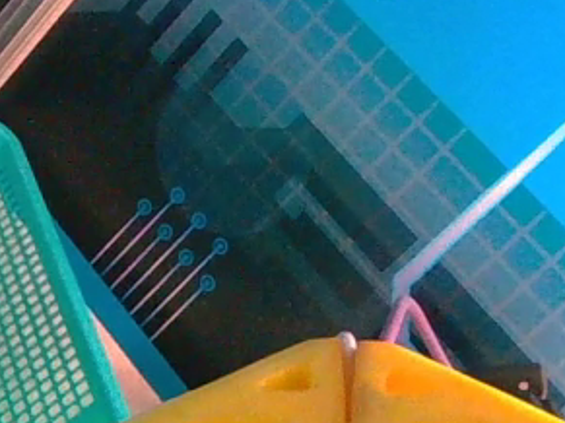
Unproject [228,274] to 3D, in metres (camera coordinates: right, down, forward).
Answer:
(-0.056, 0.065, 0.826)

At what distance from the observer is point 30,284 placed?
2.153 ft

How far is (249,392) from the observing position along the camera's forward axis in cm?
8.1

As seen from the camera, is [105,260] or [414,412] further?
[105,260]

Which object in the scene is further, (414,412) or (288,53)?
(288,53)

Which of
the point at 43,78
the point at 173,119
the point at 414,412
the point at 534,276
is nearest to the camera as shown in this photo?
the point at 414,412

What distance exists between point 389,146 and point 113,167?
320mm

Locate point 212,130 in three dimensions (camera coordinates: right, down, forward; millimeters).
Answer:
(-74, -87, 814)

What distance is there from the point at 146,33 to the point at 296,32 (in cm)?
17.7

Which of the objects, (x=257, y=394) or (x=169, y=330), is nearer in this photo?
(x=257, y=394)

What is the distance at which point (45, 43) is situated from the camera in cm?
88.2

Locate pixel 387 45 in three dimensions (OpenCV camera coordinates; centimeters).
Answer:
(10.4, -16.4, 72.9)

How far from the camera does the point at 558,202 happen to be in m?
0.69

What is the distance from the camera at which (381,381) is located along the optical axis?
0.270ft

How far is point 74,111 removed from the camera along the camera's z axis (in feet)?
2.88

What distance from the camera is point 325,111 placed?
0.76 m

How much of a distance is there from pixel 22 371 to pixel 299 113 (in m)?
0.35

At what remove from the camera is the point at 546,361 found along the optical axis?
714 millimetres

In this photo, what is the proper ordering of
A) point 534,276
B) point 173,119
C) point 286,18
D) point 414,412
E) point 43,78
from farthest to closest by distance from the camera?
point 43,78 → point 173,119 → point 286,18 → point 534,276 → point 414,412

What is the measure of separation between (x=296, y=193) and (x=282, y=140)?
56mm

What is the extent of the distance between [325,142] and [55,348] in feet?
1.04

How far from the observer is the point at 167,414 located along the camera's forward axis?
0.252 feet

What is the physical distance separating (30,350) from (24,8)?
408 mm
